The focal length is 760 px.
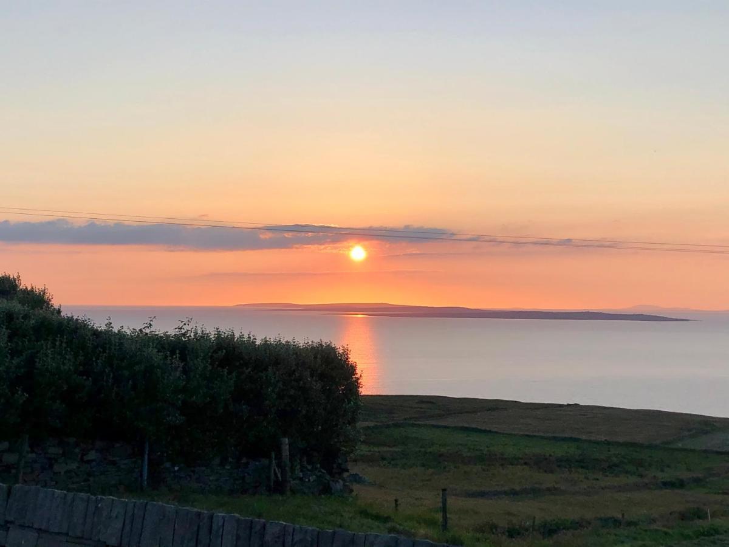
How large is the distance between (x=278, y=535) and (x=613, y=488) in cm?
3132

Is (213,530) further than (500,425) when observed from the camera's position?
No

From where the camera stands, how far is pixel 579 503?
2992cm

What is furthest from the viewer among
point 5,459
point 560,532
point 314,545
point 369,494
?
point 369,494

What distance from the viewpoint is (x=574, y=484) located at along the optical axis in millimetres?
36281

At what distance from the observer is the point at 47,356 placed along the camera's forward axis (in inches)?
771

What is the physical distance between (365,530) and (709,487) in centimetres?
2440

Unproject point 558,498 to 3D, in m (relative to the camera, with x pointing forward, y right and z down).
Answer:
(31.83, 8.16, 9.43)

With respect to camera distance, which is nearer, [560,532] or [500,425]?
[560,532]

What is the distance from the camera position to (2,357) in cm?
1895

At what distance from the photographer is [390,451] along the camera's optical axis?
4616 cm

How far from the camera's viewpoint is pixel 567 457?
1748 inches

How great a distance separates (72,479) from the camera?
20078 mm

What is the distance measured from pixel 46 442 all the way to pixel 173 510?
13664 millimetres

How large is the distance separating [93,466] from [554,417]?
59221mm

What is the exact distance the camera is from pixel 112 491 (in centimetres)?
2005

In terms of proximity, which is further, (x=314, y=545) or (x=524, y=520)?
(x=524, y=520)

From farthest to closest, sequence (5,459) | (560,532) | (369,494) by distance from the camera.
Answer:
(369,494) > (560,532) > (5,459)

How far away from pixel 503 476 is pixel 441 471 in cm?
323

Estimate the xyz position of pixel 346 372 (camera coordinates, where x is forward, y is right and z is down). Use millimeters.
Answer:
(24984, -591, 3256)

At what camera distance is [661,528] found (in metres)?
22.6

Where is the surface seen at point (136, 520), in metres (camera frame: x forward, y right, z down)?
(8.01, -2.41, 2.61)

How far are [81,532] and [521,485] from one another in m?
29.4
